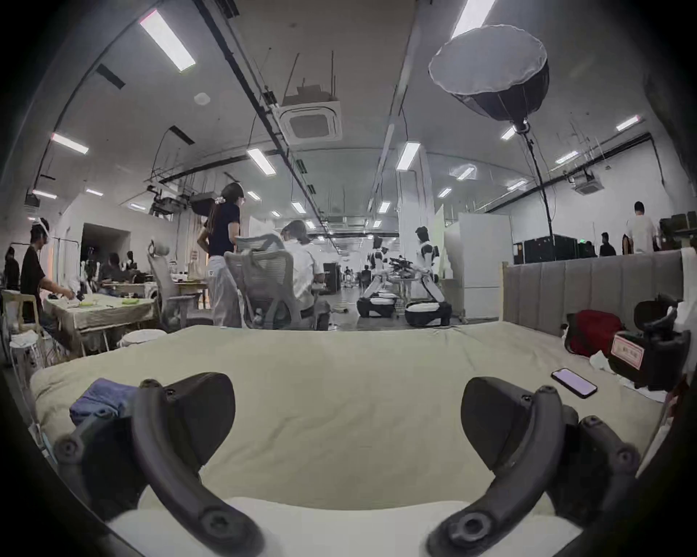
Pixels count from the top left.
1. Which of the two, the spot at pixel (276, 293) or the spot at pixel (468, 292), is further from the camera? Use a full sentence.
Comparing how far the spot at pixel (276, 293) and the spot at pixel (468, 292) are from the camera, the farther is the spot at pixel (468, 292).
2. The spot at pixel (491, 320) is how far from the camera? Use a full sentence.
Along the camera's viewing axis, the spot at pixel (491, 320) is 9.1 feet out.
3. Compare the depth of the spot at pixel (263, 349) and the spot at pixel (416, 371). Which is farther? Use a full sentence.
Of the spot at pixel (263, 349) and the spot at pixel (416, 371), the more remote from the camera is the spot at pixel (263, 349).
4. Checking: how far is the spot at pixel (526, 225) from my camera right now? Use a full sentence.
The distance between the lens and the spot at pixel (526, 225) is 17.1 feet.
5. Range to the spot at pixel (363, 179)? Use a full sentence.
From where the picture was taken, the spot at pixel (363, 179) is about 23.4 feet away.
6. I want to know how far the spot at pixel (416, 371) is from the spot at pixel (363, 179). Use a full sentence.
Between the spot at pixel (416, 371) and the spot at pixel (363, 179), the distance is 25.2 feet.
